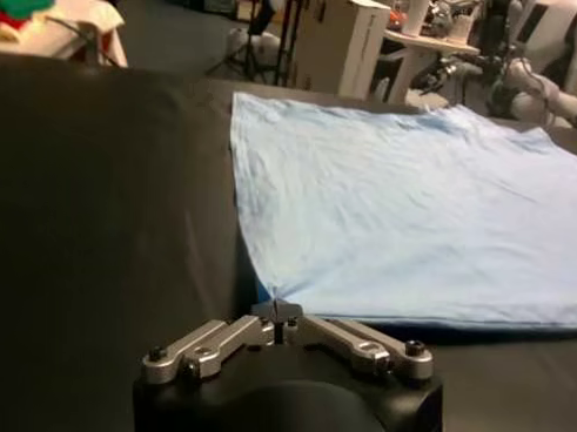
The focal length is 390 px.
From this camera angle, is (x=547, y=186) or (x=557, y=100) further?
(x=557, y=100)

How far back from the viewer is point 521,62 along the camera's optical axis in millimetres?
1655

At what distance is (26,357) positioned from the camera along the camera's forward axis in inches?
7.80

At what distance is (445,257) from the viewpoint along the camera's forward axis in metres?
0.347

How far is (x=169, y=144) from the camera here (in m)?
0.426

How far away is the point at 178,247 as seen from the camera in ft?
0.968

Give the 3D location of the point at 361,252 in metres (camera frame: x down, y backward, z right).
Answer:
(0.031, -0.326, 0.060)

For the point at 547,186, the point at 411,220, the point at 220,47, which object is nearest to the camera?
the point at 411,220

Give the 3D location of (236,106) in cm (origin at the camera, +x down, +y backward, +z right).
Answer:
(-15.5, -54.3, -7.4)

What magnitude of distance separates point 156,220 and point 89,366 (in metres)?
0.138

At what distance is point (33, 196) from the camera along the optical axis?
0.307 m

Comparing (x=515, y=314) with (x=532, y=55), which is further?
(x=532, y=55)

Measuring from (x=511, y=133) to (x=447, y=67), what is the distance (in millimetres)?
1762

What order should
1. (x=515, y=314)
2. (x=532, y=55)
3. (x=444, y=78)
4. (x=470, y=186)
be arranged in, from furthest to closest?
1. (x=444, y=78)
2. (x=532, y=55)
3. (x=470, y=186)
4. (x=515, y=314)

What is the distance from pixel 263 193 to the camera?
37.2cm

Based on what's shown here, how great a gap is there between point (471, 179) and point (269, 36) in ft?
11.371

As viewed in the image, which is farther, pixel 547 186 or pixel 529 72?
pixel 529 72

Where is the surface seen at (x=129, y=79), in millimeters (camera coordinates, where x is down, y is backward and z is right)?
(-204, -557, -237)

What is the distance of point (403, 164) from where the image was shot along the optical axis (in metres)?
0.490

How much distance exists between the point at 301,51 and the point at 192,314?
177.5 cm

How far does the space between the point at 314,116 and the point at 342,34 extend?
37.61 inches

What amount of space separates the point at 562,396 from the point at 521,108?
6.856 ft

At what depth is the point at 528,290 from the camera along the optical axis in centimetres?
33.4
